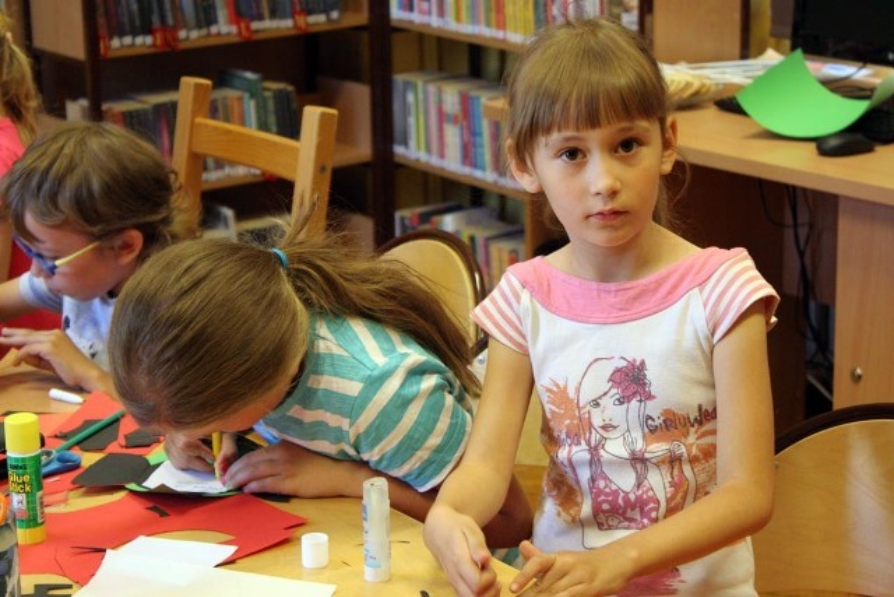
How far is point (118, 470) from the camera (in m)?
1.596
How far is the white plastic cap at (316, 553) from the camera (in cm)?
134.9
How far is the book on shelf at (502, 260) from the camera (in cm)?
401.2
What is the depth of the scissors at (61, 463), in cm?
161.5
